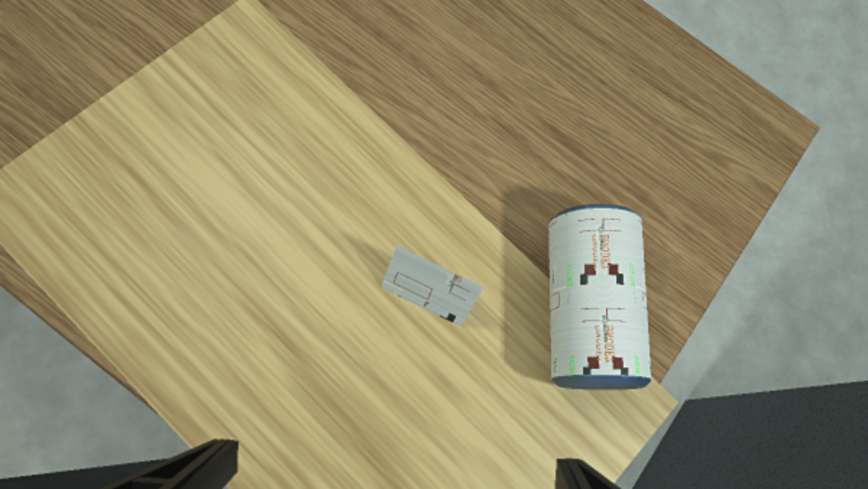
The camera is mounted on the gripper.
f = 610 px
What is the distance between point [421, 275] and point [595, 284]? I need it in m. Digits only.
0.117
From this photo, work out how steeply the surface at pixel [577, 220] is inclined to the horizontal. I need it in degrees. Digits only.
41
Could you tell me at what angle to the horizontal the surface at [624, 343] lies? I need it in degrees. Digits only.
8
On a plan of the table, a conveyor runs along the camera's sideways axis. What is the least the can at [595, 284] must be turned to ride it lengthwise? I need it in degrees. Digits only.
88
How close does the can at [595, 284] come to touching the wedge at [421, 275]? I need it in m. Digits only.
0.051
